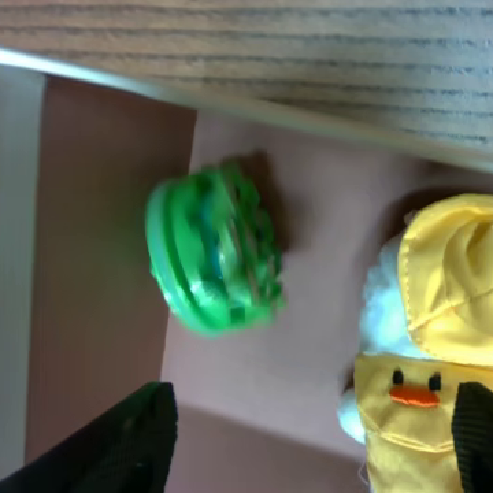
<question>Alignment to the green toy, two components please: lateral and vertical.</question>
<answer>Left: 25 mm and up: 19 mm.</answer>
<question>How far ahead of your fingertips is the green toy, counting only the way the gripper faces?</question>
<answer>35 mm.</answer>
